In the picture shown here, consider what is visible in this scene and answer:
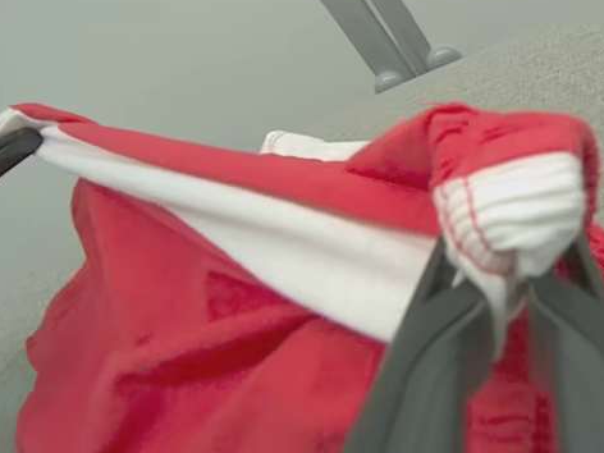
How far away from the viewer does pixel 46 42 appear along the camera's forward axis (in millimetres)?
783

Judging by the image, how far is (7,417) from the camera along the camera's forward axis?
0.36m

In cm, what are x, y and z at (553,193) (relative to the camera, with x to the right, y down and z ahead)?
(3.1, -0.4, 7.5)

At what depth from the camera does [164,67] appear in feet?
2.53

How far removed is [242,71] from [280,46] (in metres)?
0.06

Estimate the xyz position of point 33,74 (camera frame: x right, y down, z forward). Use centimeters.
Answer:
(-30.2, -17.8, 81.8)

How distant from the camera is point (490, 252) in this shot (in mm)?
78

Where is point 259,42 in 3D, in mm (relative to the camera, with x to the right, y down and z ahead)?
(-48, -204, 726)

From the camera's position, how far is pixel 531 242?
7.6 centimetres

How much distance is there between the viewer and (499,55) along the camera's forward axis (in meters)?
0.33

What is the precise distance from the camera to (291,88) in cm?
75.8

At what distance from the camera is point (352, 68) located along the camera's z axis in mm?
721

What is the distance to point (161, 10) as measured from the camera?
0.72m
